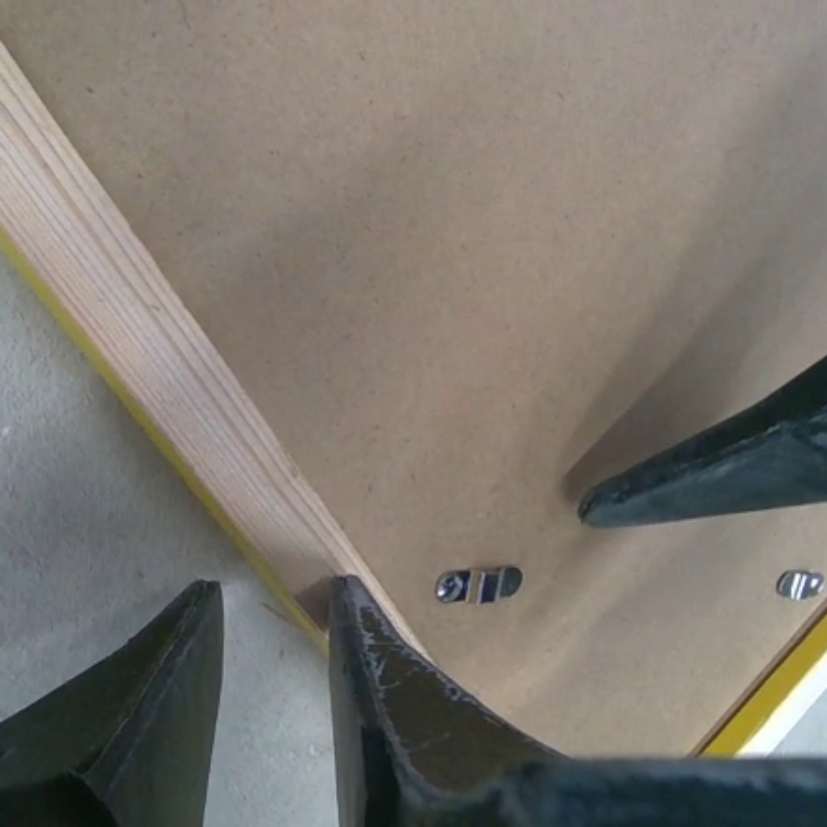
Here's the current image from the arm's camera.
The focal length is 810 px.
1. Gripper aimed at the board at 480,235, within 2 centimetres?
nope
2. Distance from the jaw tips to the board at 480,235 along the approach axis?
approx. 5.7 centimetres
